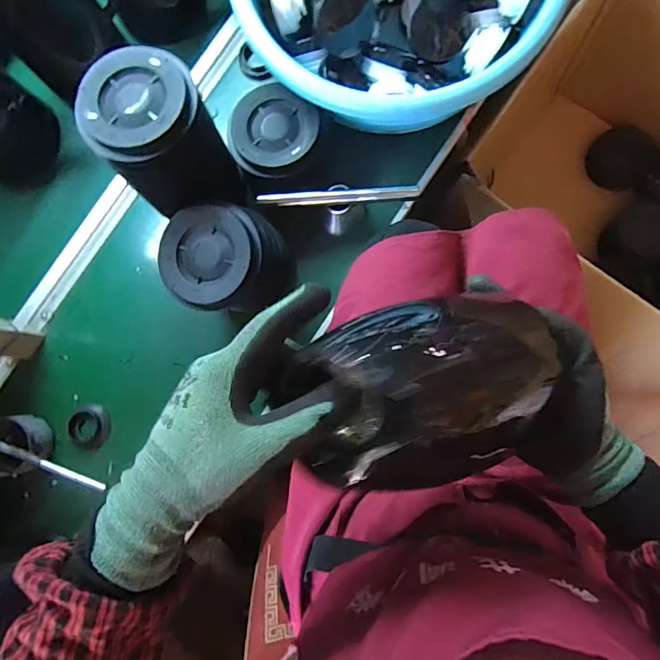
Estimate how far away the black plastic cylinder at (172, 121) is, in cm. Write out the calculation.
Endpoints: (109, 52), (188, 207)
Actual span ≈ 19.4 cm
Apparent span = √((188 - 109)² + (207 - 52)²) = 174 px
Focal length ≈ 470 px
Distance from the camera = focal length × actual span / apparent span = 470 × 19.4 / 174 = 52.4 cm
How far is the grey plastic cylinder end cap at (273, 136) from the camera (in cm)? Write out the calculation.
Endpoints: (273, 82), (273, 178)
Actual span ≈ 11.3 cm
Apparent span = 178 - 82 = 96 px
Distance from the camera = focal length × actual span / apparent span = 470 × 11.3 / 96 = 55.3 cm
